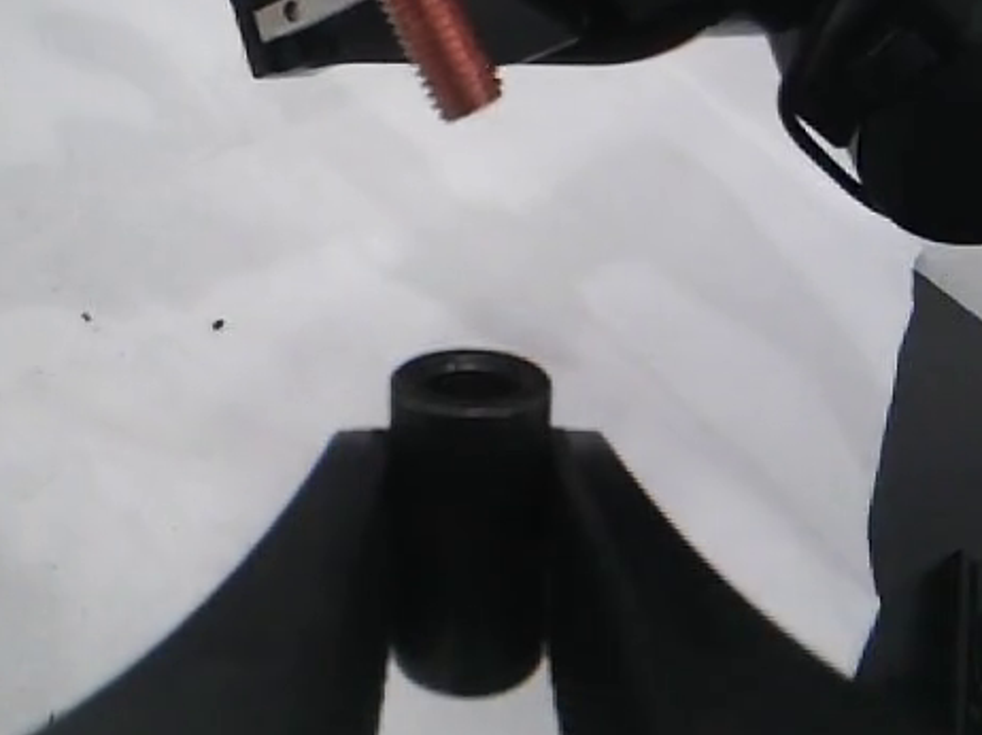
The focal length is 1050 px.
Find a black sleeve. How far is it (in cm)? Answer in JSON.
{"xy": [466, 549], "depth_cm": 10.2}
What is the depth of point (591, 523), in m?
0.092
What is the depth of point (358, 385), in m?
0.349
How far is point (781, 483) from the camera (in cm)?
43.0
